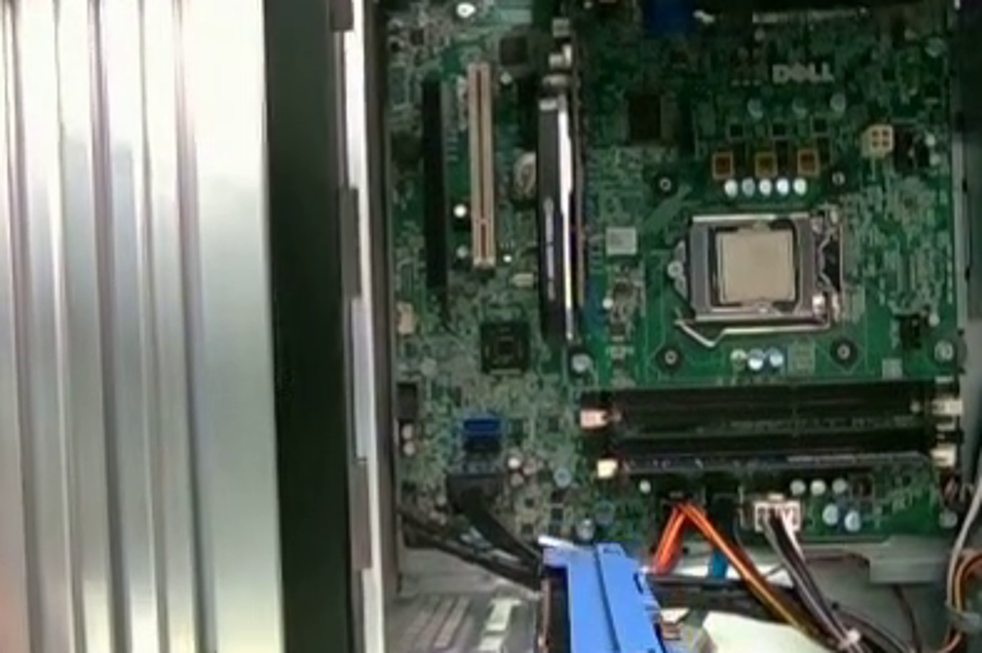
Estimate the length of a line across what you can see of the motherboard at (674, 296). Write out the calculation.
True span: about 19.8 cm
Endpoints: (671, 36), (677, 495)
Apparent span = sqrt((677 - 671)^2 + (495 - 36)^2) = 459 px
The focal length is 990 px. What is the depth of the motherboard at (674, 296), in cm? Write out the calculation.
Distance from the camera = focal length * true span / apparent span = 990 * 19.8 / 459 = 42.7 cm
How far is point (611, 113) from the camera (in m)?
0.43
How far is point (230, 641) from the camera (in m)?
0.45
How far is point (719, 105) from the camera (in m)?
0.42
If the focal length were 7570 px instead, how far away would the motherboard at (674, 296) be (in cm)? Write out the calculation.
Distance from the camera = focal length * true span / apparent span = 7570 * 19.8 / 459 = 326.5 cm
